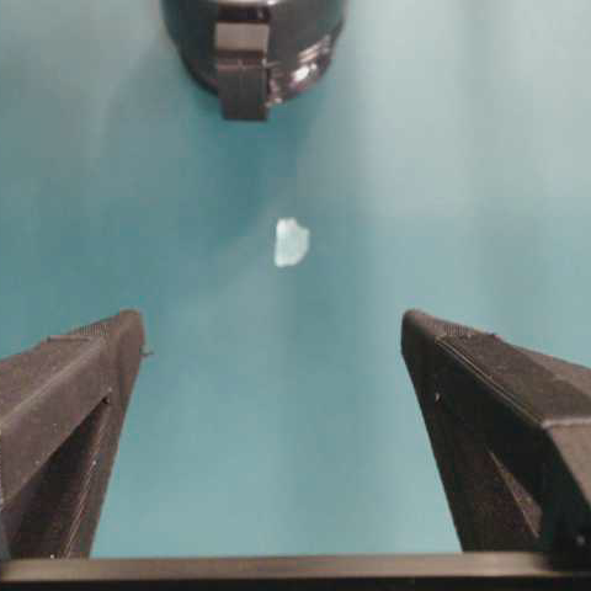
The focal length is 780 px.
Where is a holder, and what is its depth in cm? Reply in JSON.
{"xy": [273, 42], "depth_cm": 26.0}
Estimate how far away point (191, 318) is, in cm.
28.1
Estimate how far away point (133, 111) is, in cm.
30.7
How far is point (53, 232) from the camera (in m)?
0.291
